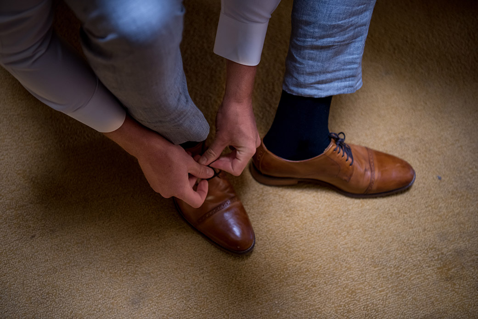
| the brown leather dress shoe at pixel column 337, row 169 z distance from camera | 75.9 centimetres. |
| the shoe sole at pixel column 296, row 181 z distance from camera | 79.0 centimetres. |
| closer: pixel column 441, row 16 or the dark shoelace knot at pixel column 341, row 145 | The dark shoelace knot at pixel column 341, row 145. |
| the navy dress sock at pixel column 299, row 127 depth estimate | 71.3 centimetres. |
